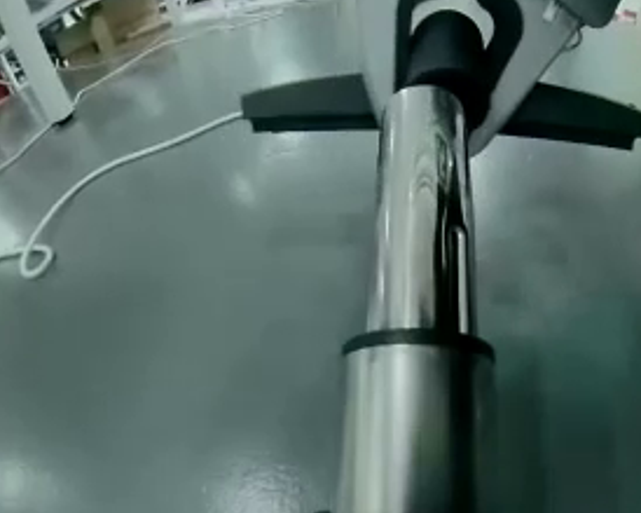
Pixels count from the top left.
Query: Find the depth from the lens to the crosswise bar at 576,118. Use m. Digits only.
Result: 0.18
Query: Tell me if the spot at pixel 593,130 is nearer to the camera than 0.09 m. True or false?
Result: false
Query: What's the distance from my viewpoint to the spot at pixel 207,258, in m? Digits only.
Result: 0.34
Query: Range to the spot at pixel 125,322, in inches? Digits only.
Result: 12
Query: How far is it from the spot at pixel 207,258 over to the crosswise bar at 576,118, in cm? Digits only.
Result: 32
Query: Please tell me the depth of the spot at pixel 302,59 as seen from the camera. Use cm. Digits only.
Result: 75
